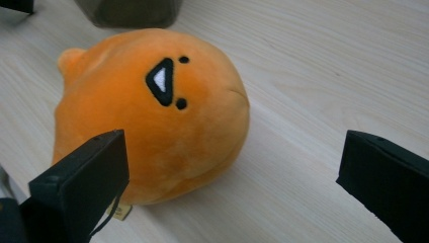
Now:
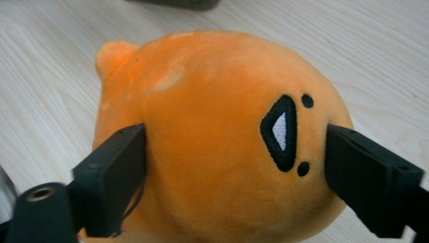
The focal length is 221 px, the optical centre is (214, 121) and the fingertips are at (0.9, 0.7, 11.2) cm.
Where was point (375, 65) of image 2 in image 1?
[305, 54]
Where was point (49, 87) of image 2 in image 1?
[36, 98]
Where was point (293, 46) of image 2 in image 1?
[236, 46]
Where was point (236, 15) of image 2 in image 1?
[188, 29]
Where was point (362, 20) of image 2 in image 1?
[294, 22]
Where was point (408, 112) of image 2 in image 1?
[332, 87]
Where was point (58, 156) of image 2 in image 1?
[43, 148]
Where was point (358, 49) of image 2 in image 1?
[290, 43]
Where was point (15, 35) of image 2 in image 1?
[11, 63]
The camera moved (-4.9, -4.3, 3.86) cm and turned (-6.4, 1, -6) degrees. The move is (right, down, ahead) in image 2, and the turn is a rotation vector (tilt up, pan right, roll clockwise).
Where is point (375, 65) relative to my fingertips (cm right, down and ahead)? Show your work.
Same point in image 1: (305, 54)
Lens distortion: small
With the camera's turn undone = (305, 54) rotated by (6.4, -1, 6) degrees = (312, 37)
Parallax in x = 312 - 375 = -63 px
Pixels from centre = 312 - 214 = 98 px
Depth = (focal length * move right - pixels from centre * move ahead) / parallax = (221 * (-4.9) - 98 * 3.86) / (-63) = (-1082.9 - 378.28) / (-63) = -1461.18 / (-63) = 23.2 cm
Right of the camera ≈ 17.2 cm
Down from the camera ≈ -6.0 cm
Offset = (right, down, depth) - fingertips = (17.2, -6.0, 23.2) - (0.9, 0.7, 11.2) = (16.3, -6.7, 12.0) cm
Between the fingers? no
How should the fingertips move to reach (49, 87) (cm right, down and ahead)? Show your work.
Same point in image 1: (36, 98)
Lens distortion: small
With the camera's turn undone = (36, 98) rotated by (6.4, -1, 6) degrees = (30, 53)
Parallax in y = 53 - 87 = -34 px
Pixels from centre = 53 - 121 = -68 px
Depth = (focal length * move down - pixels from centre * move ahead) / parallax = (221 * (-4.3) - (-68) * 3.86) / (-34) = (-950.3 - (-262.48)) / (-34) = -687.82 / (-34) = 20.2 cm
Right of the camera ≈ -15.3 cm
Down from the camera ≈ -3.1 cm
Offset = (right, down, depth) - fingertips = (-15.3, -3.1, 20.2) - (0.9, 0.7, 11.2) = (-16.2, -3.8, 9.0) cm
Between the fingers? no
